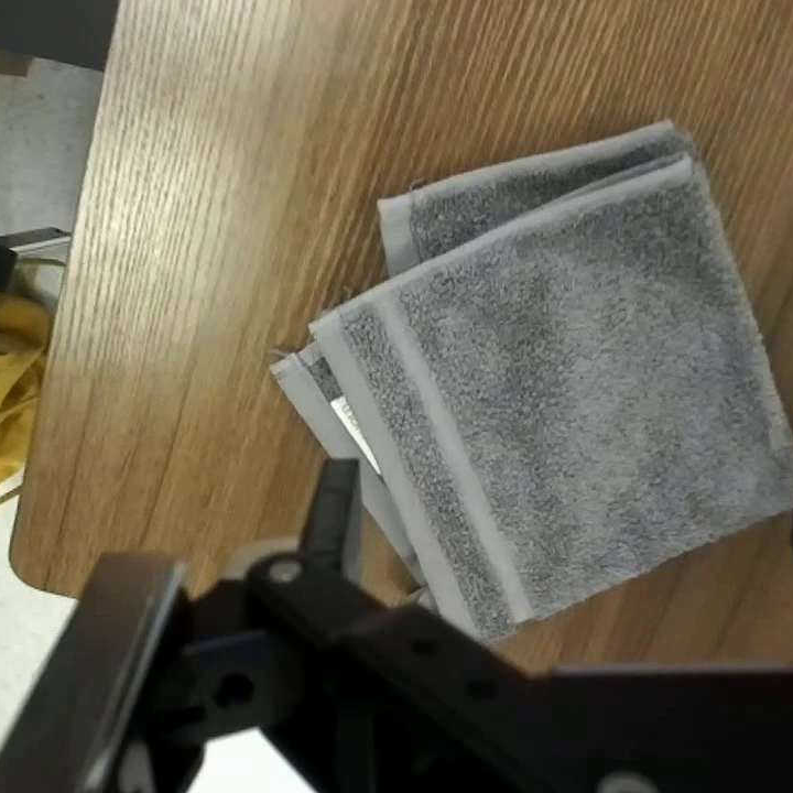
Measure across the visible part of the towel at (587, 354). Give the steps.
Actual size ≈ 17.2 cm
Opposite edges: (373, 450), (742, 285)
Size in the image = sqrt((742 - 373)^2 + (450 - 285)^2) = 404 px
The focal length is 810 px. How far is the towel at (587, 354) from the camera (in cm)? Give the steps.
Distance = focal length * actual size / size in the image = 810 * 17.2 / 404 = 34.5 cm
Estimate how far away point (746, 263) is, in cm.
35.3
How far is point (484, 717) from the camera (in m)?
0.08
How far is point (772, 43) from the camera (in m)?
0.33
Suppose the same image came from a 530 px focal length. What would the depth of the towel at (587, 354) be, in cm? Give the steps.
Distance = focal length * actual size / size in the image = 530 * 17.2 / 404 = 22.6 cm
